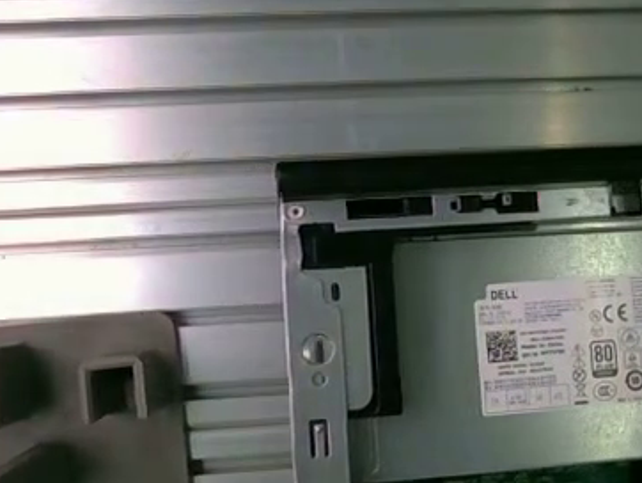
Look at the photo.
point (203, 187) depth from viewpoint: 0.38 meters
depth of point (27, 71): 0.38 meters
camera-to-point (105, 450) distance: 0.36 meters
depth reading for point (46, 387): 0.37 meters
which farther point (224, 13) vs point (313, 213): point (224, 13)
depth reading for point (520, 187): 0.22 meters
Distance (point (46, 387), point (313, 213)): 0.22 meters
